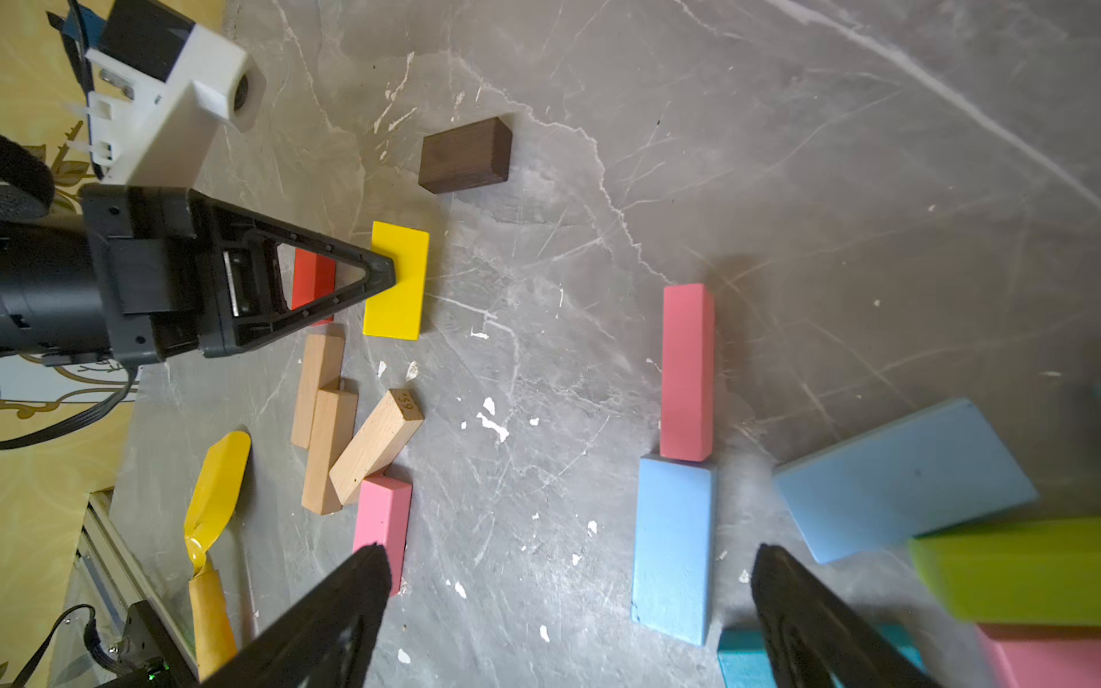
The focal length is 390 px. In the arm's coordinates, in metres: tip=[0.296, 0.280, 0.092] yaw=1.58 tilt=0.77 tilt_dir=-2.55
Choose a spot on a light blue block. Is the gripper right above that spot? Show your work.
Light blue block: pixel (672, 548)
Spot straight below the gripper: (646, 508)
Offset right in the picture: about 0.010 m
Offset up in the picture: about -0.013 m
Picture right, in the arm's axes = (cos(yaw), sin(yaw)) = (cos(1.58), sin(1.58)) = (-0.009, 1.000)
Picture up, in the arm's axes = (-sin(yaw), cos(yaw)) = (-1.000, -0.009)
Move = offset right * picture right + offset up * picture up = 0.010 * (-0.009, 1.000) + (-0.013) * (-1.000, -0.009) = (0.013, 0.010) m
New position = tip + move = (0.296, 0.280) + (0.013, 0.010) = (0.309, 0.290) m
Distance to move = sqrt(0.013^2 + 0.010^2) = 0.016 m
Lined up (within 0.02 m)? 0.016 < 0.02, so yes
